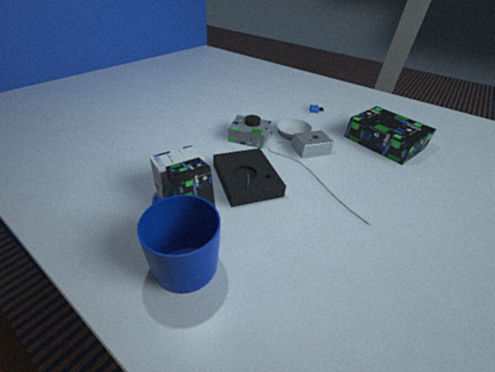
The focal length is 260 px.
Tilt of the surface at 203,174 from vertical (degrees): 13 deg
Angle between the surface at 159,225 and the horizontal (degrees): 87 deg
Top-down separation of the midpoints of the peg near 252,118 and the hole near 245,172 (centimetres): 18.6 cm
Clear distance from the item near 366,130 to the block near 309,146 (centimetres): 8.1 cm
